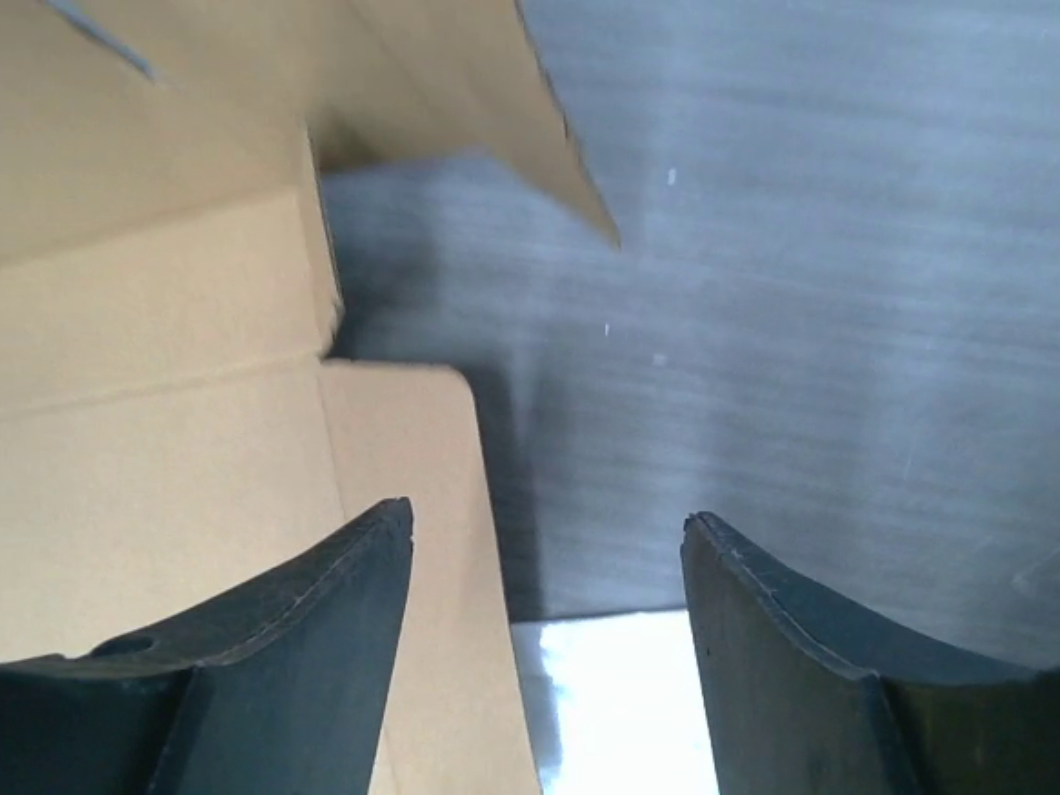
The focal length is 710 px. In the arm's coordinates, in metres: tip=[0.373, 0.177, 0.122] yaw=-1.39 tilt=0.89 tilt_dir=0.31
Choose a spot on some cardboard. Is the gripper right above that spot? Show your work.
Cardboard: at (168, 441)
Going straight down, the gripper lands at: (595, 487)
Offset right in the picture ≈ -0.167 m
Offset up in the picture ≈ 0.016 m
Picture right, in the arm's axes = (cos(yaw), sin(yaw)) = (cos(-1.39), sin(-1.39)) = (0.180, -0.984)
Picture up, in the arm's axes = (-sin(yaw), cos(yaw)) = (0.984, 0.180)
Move = offset right × picture right + offset up × picture up = -0.167 × (0.180, -0.984) + 0.016 × (0.984, 0.180) = (-0.014, 0.167) m
New position = tip + move = (0.373, 0.177) + (-0.014, 0.167) = (0.359, 0.344) m
Distance to move = √((-0.014)² + 0.167²) = 0.168 m
Lined up (within 0.02 m)? 0.168 ≥ 0.02, so no
